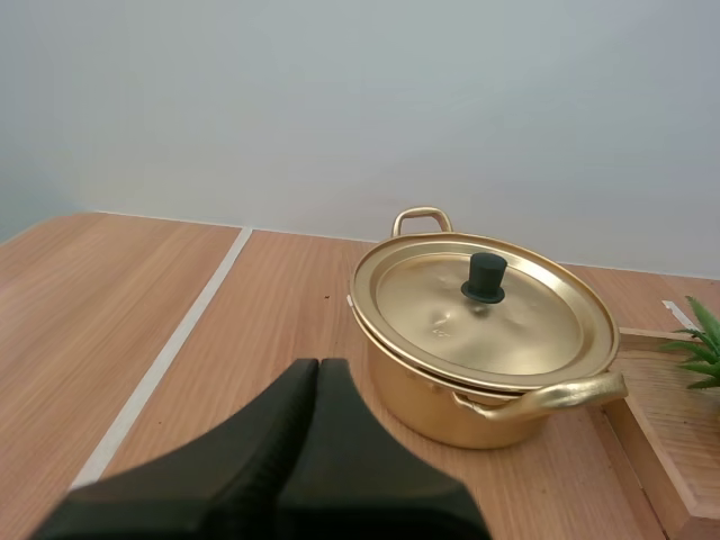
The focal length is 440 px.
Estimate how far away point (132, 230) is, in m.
0.469
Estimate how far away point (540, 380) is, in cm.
21.9
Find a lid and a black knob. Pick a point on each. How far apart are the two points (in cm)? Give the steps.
Lid: pixel (476, 309), depth ~ 26.7 cm
Black knob: pixel (480, 287), depth ~ 27.4 cm
Gap in the image plane ~ 1.4 cm
Depth gap = 27.4 - 26.7 = 0.7 cm
Distance = sqrt(gap in the image plane**2 + depth gap**2) = sqrt(1.4**2 + 0.7**2) = 1.6 cm
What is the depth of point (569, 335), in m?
0.262
